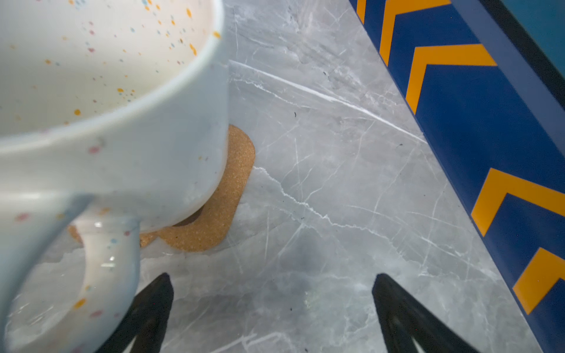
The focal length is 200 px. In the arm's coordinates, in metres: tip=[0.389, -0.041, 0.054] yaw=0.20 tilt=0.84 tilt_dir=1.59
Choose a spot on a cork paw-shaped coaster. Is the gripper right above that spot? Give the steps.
Cork paw-shaped coaster: at (226, 199)
Spot straight below the gripper: (260, 273)
Offset right in the image ≈ -0.026 m
Offset up in the image ≈ 0.046 m
Image right, in the arm's axes = (cos(yaw), sin(yaw)) = (cos(0.20), sin(0.20)) = (0.980, 0.199)
Image up, in the arm's axes = (-sin(yaw), cos(yaw)) = (-0.199, 0.980)
Move = offset right × image right + offset up × image up = -0.026 × (0.980, 0.199) + 0.046 × (-0.199, 0.980) = (-0.035, 0.040) m
Target = tip + move = (0.389, -0.041) + (-0.035, 0.040) = (0.354, -0.001) m
Length of the move = √((-0.035)² + 0.040²) = 0.053 m
Lined up (within 0.02 m)? 0.053 ≥ 0.02, so no
